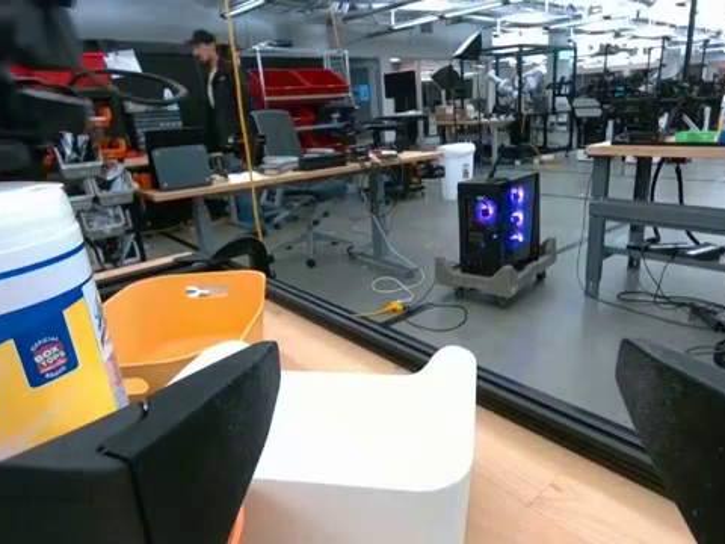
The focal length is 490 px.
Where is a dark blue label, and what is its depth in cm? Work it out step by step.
Position in the image: (46, 348)
Endpoints: (38, 325), (55, 378)
Span in the image = √((55 - 38)² + (378 - 325)²) = 56 px
True span ≈ 2.0 cm
Distance = focal length · true span / span in the image = 490 · 2.0 / 56 = 17.5 cm
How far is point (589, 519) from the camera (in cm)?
30.2
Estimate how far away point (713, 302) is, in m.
2.513
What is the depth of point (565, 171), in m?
4.869
